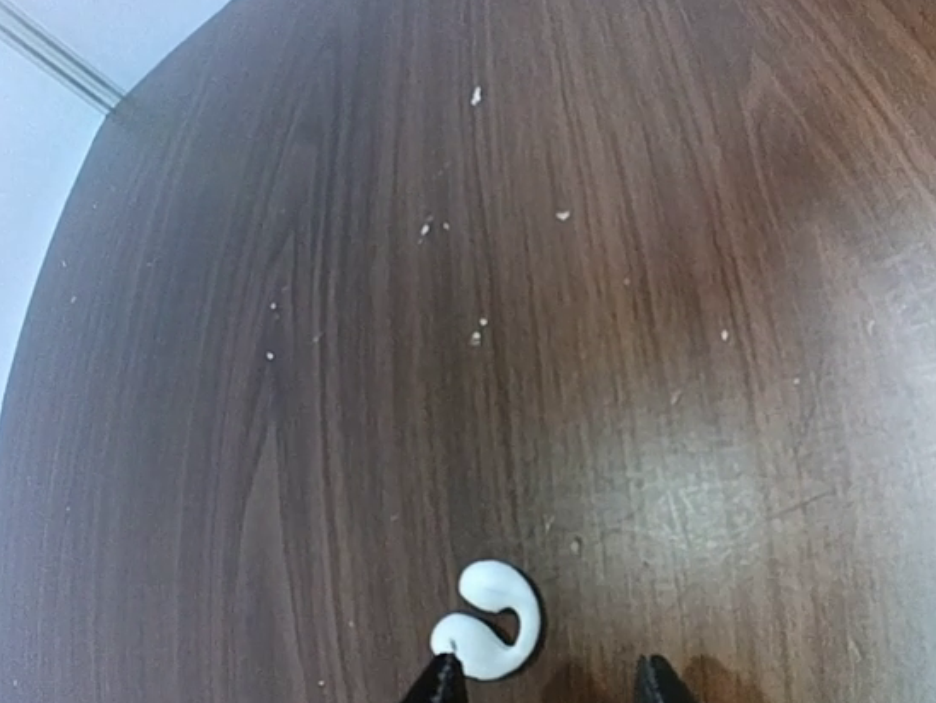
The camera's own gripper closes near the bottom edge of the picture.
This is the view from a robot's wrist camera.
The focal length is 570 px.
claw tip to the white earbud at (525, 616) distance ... 0.04 meters
